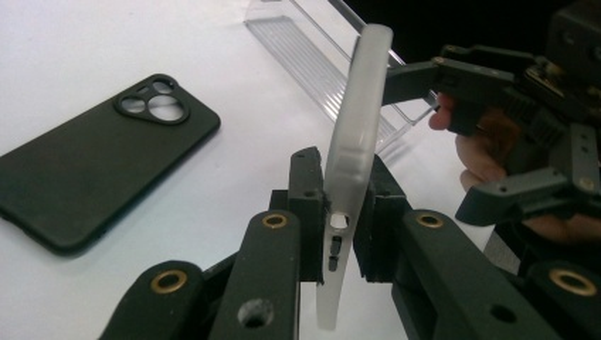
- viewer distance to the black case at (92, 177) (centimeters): 20.8
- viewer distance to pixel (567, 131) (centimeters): 15.6
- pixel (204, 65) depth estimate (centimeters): 33.0
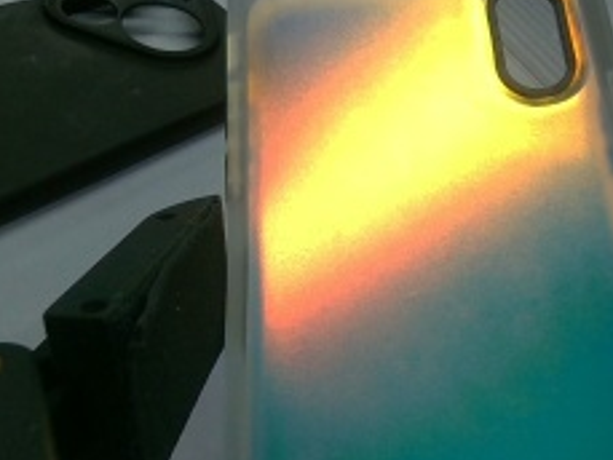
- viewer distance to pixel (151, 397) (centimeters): 7.4
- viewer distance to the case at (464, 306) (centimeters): 8.0
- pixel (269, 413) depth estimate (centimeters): 7.9
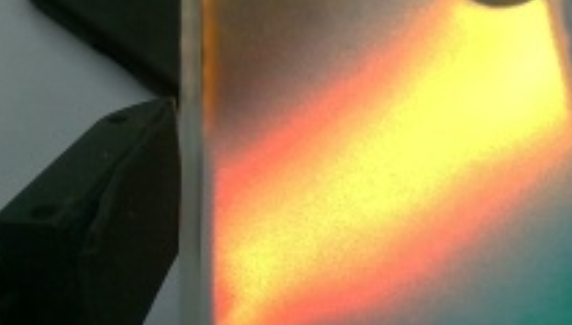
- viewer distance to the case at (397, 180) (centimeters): 8.2
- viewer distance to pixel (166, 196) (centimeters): 9.0
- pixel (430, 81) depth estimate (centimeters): 8.5
